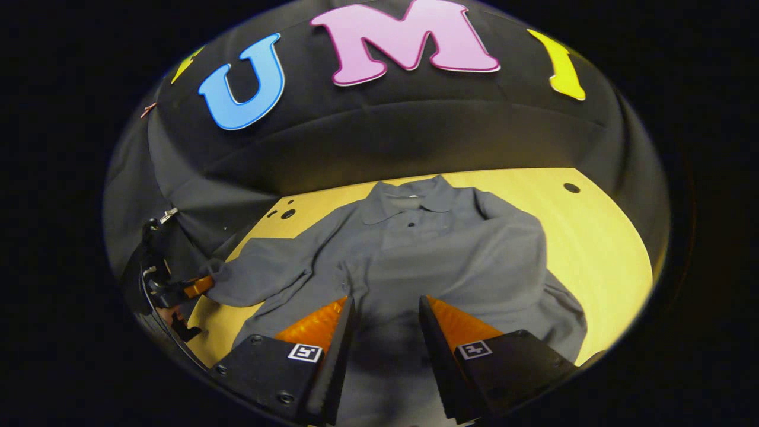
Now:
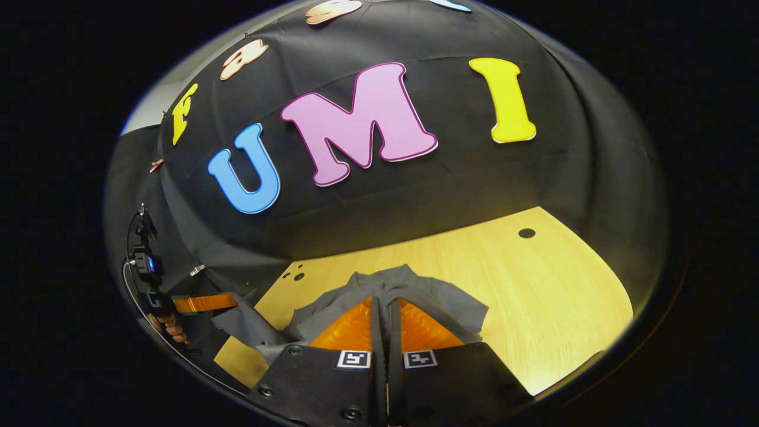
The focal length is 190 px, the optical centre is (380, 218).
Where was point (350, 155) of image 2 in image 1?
[391, 55]
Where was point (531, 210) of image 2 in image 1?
[568, 169]
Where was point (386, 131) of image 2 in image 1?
[443, 42]
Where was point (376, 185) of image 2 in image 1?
[418, 92]
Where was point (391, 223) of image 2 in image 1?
[422, 146]
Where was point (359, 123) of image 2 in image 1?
[409, 30]
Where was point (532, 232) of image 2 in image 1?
[577, 188]
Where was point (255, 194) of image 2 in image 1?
[248, 104]
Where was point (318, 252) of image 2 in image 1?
[316, 183]
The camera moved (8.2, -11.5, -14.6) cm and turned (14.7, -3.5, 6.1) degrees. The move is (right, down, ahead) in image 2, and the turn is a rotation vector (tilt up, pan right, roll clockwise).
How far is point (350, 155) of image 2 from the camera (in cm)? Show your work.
In image 1: (391, 55)
Lens distortion: too large to triangulate
Estimated depth ≈ 46.7 cm
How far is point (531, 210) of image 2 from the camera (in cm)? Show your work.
In image 1: (568, 169)
Lens distortion: too large to triangulate
Estimated depth ≈ 51.7 cm
